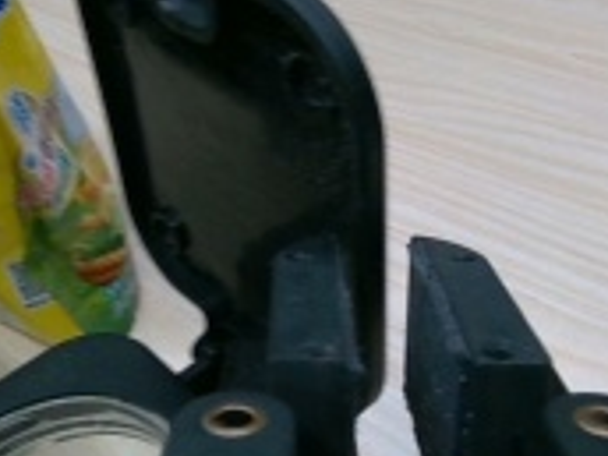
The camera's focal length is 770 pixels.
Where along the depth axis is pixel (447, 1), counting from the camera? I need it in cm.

about 45.3 cm

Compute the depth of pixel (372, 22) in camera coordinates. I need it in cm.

about 44.3 cm

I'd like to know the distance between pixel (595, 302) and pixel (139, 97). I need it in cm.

about 17.5 cm

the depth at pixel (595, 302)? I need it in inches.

about 10.3 in

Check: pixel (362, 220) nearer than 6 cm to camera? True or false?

false

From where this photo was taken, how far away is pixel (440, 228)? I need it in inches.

about 11.9 in

